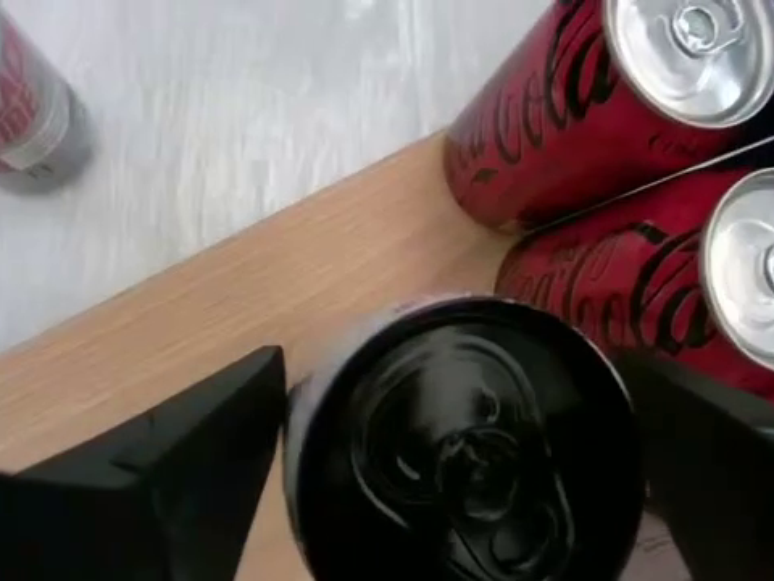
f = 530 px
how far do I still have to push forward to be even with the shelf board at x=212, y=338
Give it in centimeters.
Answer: The shelf board at x=212, y=338 is 9.9 cm ahead.
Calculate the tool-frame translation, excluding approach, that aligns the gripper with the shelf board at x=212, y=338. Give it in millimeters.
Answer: The gripper should go 89 mm left and 39 mm down.
